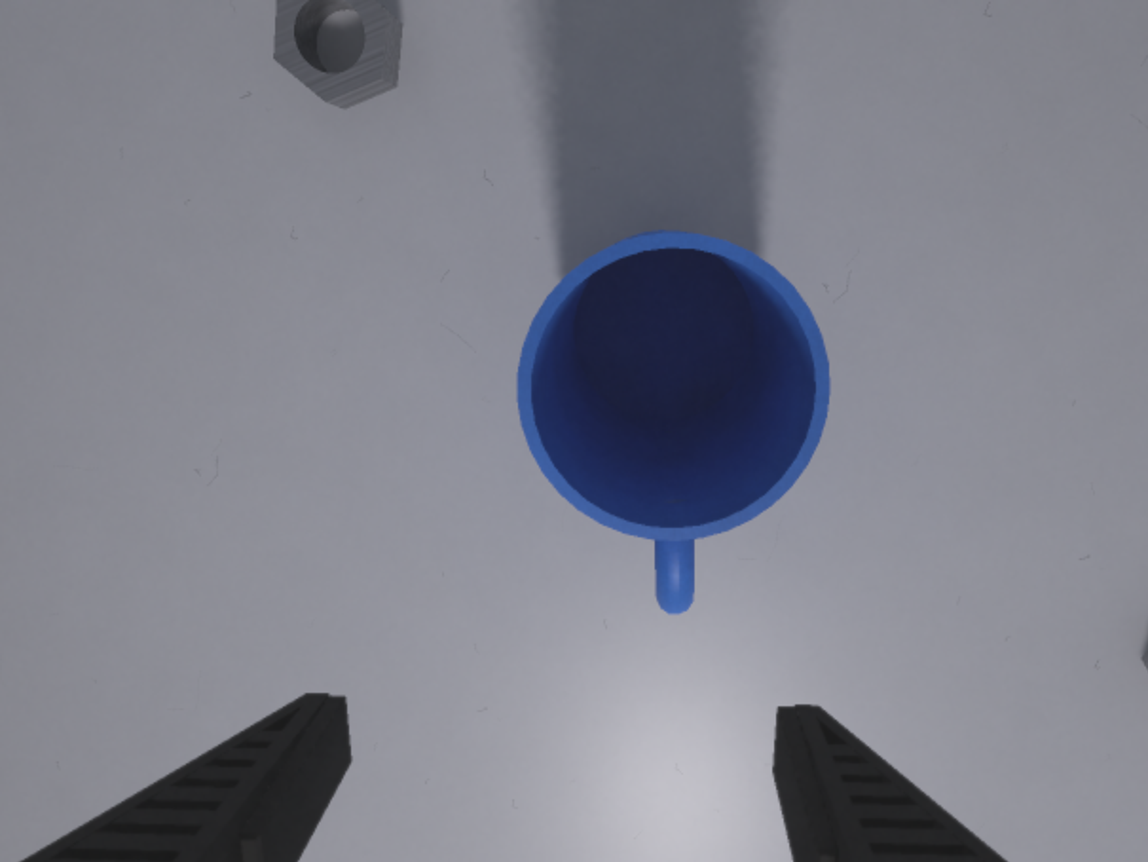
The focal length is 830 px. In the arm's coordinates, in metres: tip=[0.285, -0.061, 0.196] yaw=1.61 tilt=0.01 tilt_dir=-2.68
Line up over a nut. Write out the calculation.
Nut: at (308, 63)
Spot straight below the gripper: (613, 424)
Gap right in the picture ≈ -0.091 m
Gap up in the picture ≈ 0.112 m
Picture right, in the arm's axes = (cos(yaw), sin(yaw)) = (cos(1.61), sin(1.61)) = (-0.039, 0.999)
Picture up, in the arm's axes = (-sin(yaw), cos(yaw)) = (-0.999, -0.039)
Move = gap right × picture right + gap up × picture up = -0.091 × (-0.039, 0.999) + 0.112 × (-0.999, -0.039) = (-0.108, -0.095) m
New position = tip + move = (0.285, -0.061) + (-0.108, -0.095) = (0.177, -0.156) m
Length of the move = √((-0.108)² + (-0.095)²) = 0.144 m
Lined up before moving (within 0.02 m)? 0.144 ≥ 0.02, so no
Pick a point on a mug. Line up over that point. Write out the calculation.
Mug: at (672, 392)
Spot straight below the gripper: (613, 424)
Gap right in the picture ≈ 0.019 m
Gap up in the picture ≈ 0.012 m
Picture right, in the arm's axes = (cos(yaw), sin(yaw)) = (cos(1.61), sin(1.61)) = (-0.039, 0.999)
Picture up, in the arm's axes = (-sin(yaw), cos(yaw)) = (-0.999, -0.039)
Move = gap right × picture right + gap up × picture up = 0.019 × (-0.039, 0.999) + 0.012 × (-0.999, -0.039) = (-0.013, 0.019) m
New position = tip + move = (0.285, -0.061) + (-0.013, 0.019) = (0.272, -0.042) m
Length of the move = √((-0.013)² + 0.019²) = 0.023 m
Lined up before moving (within 0.02 m)? 0.023 ≥ 0.02, so no
